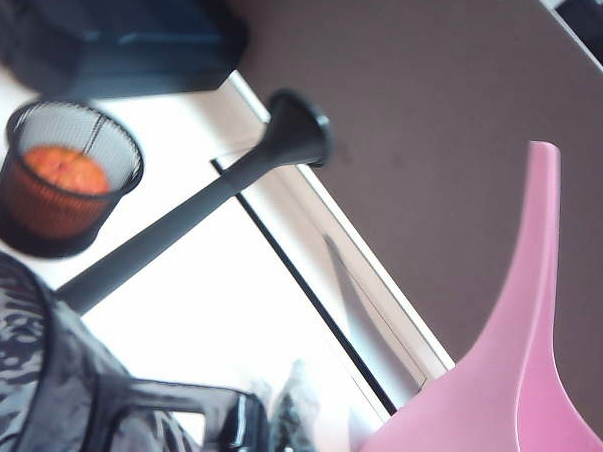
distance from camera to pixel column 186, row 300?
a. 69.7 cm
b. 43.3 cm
b
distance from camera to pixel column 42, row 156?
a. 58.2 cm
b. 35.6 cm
b
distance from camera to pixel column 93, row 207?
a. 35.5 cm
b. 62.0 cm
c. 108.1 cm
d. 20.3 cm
a
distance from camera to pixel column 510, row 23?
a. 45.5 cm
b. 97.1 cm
a
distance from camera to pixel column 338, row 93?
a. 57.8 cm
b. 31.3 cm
a
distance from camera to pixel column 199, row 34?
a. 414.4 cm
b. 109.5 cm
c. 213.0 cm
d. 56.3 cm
d
